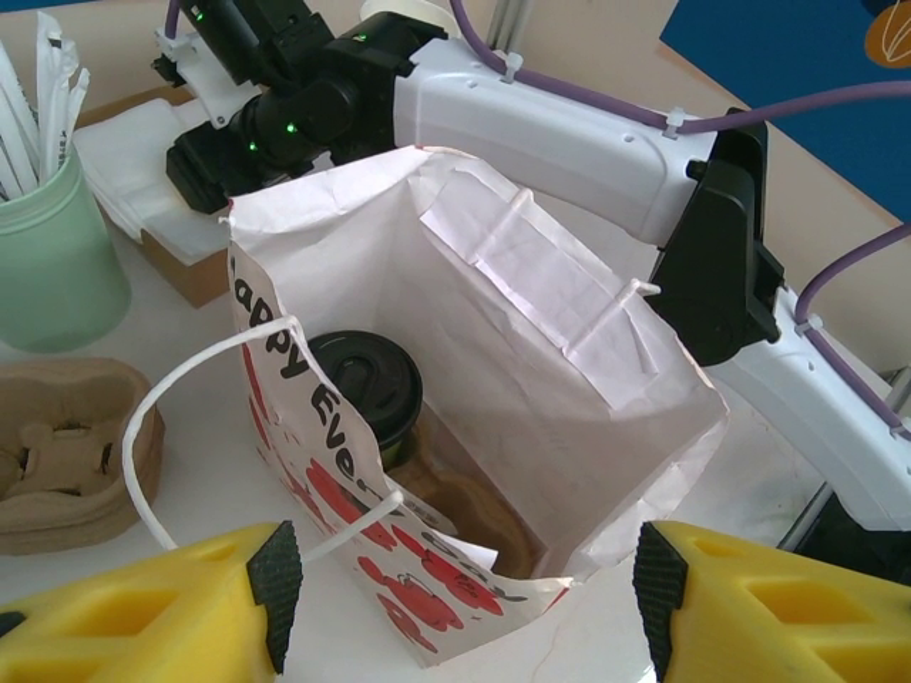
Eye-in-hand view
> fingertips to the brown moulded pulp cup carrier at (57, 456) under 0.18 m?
No.
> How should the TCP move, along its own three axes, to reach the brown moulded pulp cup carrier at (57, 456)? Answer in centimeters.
It's 25.9 cm to the left, 14.9 cm down and 21.8 cm forward in the gripper's frame.
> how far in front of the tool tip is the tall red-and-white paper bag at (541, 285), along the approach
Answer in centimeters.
20.4 cm.
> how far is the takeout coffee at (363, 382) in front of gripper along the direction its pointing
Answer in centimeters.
23.4 cm more.
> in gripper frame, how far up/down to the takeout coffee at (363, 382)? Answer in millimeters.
The TCP, moving up or down in the gripper's frame to center on the takeout coffee at (363, 382), needs to go 102 mm down.
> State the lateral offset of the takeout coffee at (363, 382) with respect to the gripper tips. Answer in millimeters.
Close to 61 mm to the left.
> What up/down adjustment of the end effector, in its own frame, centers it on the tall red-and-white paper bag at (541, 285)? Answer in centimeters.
In the end effector's frame, the vertical correction needed to align with the tall red-and-white paper bag at (541, 285) is 2.8 cm down.
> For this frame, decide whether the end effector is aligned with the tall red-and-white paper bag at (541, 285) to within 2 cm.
No.
